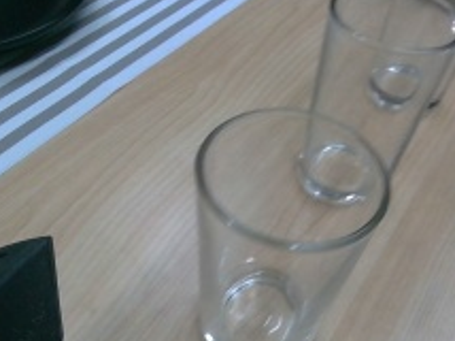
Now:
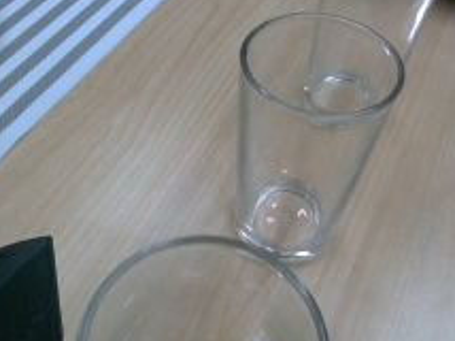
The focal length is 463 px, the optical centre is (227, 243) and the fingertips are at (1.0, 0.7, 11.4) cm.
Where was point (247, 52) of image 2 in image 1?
[336, 2]
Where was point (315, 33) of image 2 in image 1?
[393, 2]
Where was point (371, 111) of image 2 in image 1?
[436, 51]
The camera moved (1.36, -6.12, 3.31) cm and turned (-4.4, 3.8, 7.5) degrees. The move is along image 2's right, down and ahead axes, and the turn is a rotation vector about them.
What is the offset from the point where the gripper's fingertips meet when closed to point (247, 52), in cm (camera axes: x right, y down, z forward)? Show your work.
In image 1: (336, 2)
Lens distortion: small
Without the rotation = (336, 2) rotated by (4.4, -3.8, -7.5) degrees = (273, -53)
Shift in y = -53 - 52 = -105 px
Pixels from centre = -53 - 243 = -296 px
Depth = (focal length · move down - pixels from centre · move ahead) / shift = (463 · (-6.12) - (-296) · 3.31) / (-105) = (-2833.56 - (-979.76)) / (-105) = -1853.8 / (-105) = 17.7 cm
Right of the camera = (x - centre x) · depth / focal length = (247 - 227) · 17.7 / 463 = 0.8 cm
Down from the camera = (y - centre y) · depth / focal length = (52 - 243) · 17.7 / 463 = -7.3 cm
Offset = (right, down, depth) - fingertips = (0.8, -7.3, 17.7) - (1.0, 0.7, 11.4) = (-0.2, -8.0, 6.3) cm
If I closed now, would that point be between the fingertips? no
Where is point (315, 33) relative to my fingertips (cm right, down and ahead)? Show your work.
In image 1: (393, 2)
Lens distortion: small
Without the rotation = (393, 2) rotated by (4.4, -3.8, -7.5) degrees = (330, -58)
Shift in y = -58 - 33 = -91 px
Pixels from centre = -58 - 243 = -301 px
Depth = (focal length · move down - pixels from centre · move ahead) / shift = (463 · (-6.12) - (-301) · 3.31) / (-91) = (-2833.56 - (-996.31)) / (-91) = -1837.25 / (-91) = 20.2 cm
Right of the camera = (x - centre x) · depth / focal length = (315 - 227) · 20.2 / 463 = 3.8 cm
Down from the camera = (y - centre y) · depth / focal length = (33 - 243) · 20.2 / 463 = -9.2 cm
Offset = (right, down, depth) - fingertips = (3.8, -9.2, 20.2) - (1.0, 0.7, 11.4) = (2.8, -9.9, 8.8) cm
If I closed now, would that point be between the fingertips? no
